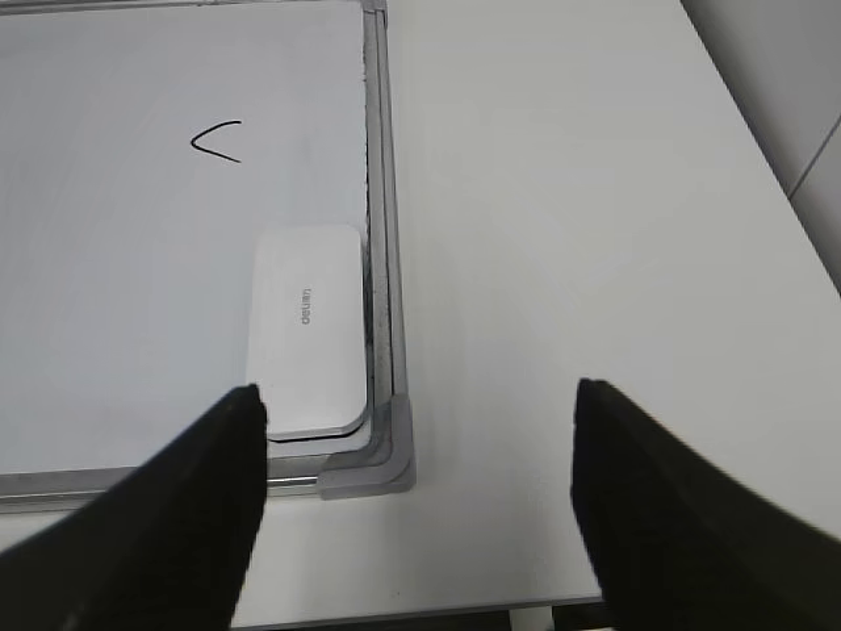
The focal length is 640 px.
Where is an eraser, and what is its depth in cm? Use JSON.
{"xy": [309, 329], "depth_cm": 34.8}
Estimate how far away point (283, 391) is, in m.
0.33
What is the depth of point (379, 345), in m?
0.37
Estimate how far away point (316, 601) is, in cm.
30.4
